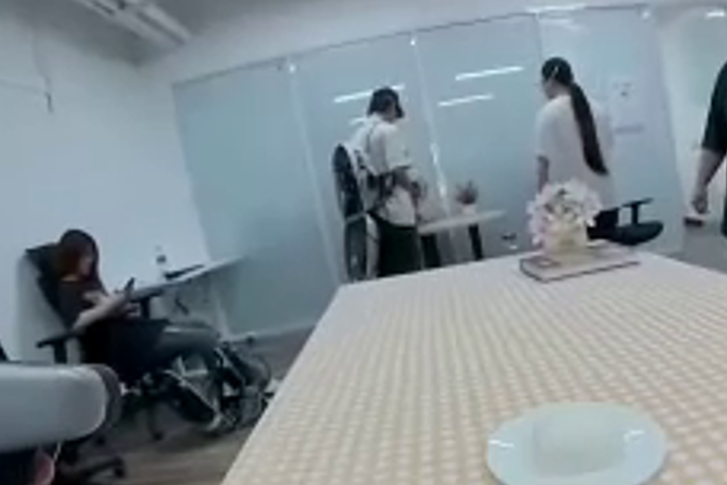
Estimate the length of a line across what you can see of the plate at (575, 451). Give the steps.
True size: about 15.5 cm
Edges: (486, 454), (668, 454)
Apparent size = 668 - 486 = 182 px
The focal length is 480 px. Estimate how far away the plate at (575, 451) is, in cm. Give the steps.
Distance from the camera = focal length * true size / apparent size = 480 * 15.5 / 182 = 40.9 cm
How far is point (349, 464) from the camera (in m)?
0.449
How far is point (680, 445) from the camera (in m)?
0.377
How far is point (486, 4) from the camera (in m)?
3.783
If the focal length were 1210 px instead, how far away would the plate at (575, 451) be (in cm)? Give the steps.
Distance from the camera = focal length * true size / apparent size = 1210 * 15.5 / 182 = 103.0 cm
